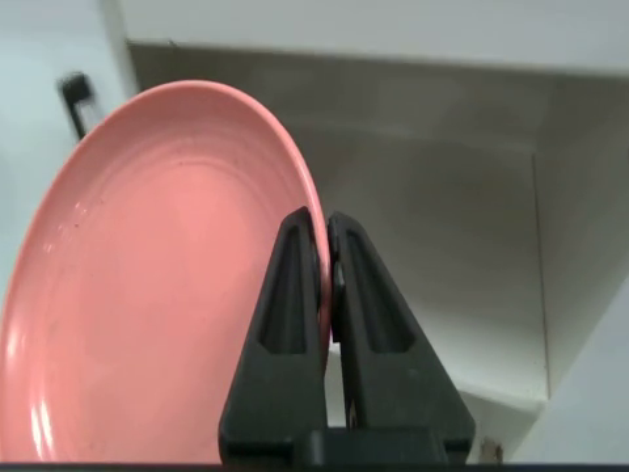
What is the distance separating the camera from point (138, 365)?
15.6 cm

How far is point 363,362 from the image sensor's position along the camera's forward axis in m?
0.076

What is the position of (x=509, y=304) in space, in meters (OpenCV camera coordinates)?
(0.209, 0.075, 0.470)

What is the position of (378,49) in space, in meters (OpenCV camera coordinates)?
(0.033, -0.099, 0.227)

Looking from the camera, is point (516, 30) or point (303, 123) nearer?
point (516, 30)

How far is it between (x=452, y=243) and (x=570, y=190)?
0.461 ft

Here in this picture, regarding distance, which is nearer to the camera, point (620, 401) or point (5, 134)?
point (620, 401)

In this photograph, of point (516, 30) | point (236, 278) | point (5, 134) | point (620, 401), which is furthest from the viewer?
point (5, 134)

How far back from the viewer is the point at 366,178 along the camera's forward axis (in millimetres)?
660

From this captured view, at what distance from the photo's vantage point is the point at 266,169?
0.454 feet

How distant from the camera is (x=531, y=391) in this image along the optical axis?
0.397 meters

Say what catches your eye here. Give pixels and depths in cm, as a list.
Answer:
- cabinet shelves (452,251): 53.6 cm
- plate (151,275): 16.1 cm

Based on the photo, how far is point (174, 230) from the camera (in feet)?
0.524

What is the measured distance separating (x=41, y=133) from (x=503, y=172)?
608mm

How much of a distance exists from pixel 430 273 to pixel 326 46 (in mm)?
337

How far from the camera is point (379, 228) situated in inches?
22.56

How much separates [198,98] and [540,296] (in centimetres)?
45.2

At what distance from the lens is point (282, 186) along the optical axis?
0.133 metres
